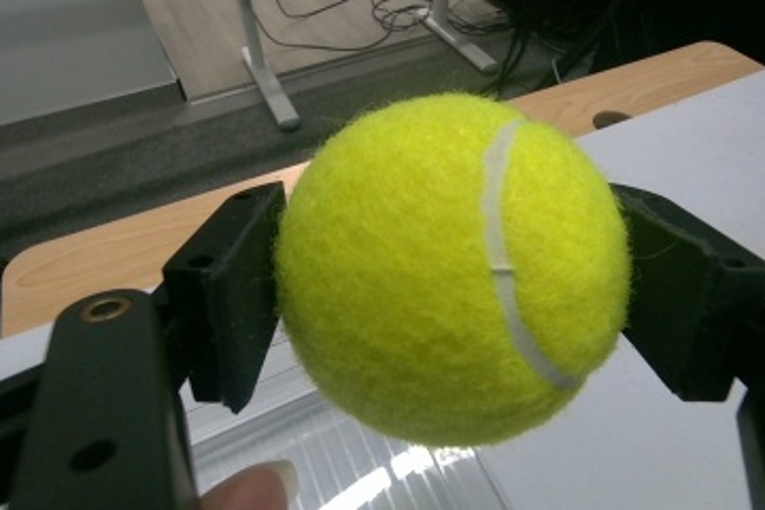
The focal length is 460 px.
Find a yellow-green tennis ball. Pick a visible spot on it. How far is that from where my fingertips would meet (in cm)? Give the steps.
Where the fingertips would meet: pixel (432, 235), depth ≈ 10.8 cm
Yellow-green tennis ball: pixel (453, 270), depth ≈ 7.4 cm
Ahead = object depth − fingertip depth = 7.4 − 10.8 = -3.4 cm
Right of the fingertips ≈ 0.2 cm
Down from the fingertips ≈ 0.7 cm
Distance = √(ahead² + right² + down²) = √((-3.4)² + 0.2² + 0.7²) = 3.5 cm
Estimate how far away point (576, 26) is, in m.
1.980
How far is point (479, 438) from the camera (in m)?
0.085
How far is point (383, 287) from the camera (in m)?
0.076
